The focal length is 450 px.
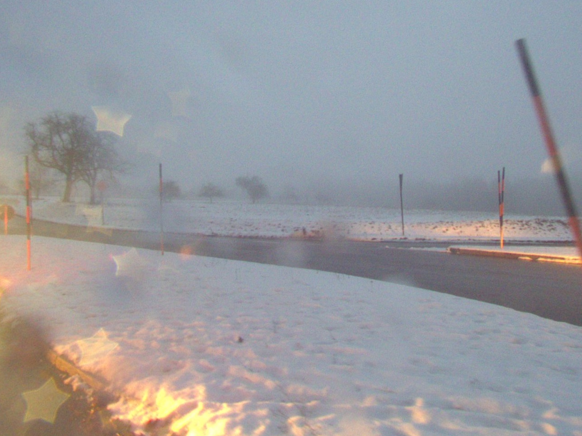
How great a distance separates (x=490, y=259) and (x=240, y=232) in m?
15.7

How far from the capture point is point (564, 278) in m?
8.63

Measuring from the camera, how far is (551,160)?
7.55 feet

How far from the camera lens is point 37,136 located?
49.1 metres

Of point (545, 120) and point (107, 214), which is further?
point (107, 214)

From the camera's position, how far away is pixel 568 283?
26.5ft

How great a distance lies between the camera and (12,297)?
7042 mm

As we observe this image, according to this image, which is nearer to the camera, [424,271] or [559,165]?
[559,165]

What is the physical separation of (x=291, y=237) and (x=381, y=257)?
8465 mm

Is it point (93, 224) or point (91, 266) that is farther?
point (93, 224)

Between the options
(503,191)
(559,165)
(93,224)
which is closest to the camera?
(559,165)

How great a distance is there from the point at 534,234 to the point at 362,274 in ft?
58.5

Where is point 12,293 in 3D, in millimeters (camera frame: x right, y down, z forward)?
(-4259, 1126, 7306)

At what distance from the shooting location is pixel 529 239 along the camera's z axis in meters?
21.8

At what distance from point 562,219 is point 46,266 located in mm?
30244

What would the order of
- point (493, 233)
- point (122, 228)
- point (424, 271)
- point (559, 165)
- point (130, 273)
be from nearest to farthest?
point (559, 165), point (130, 273), point (424, 271), point (493, 233), point (122, 228)

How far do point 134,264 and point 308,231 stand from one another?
14.7m

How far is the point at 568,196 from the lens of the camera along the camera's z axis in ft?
7.16

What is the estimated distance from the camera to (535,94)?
7.45 ft

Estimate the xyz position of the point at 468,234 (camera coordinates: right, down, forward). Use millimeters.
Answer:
(8944, 806, 22405)

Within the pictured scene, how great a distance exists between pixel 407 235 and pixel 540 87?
1983cm

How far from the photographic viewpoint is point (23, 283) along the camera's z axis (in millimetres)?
8004

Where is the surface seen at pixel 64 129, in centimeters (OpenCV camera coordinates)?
(-2300, -878, 4761)
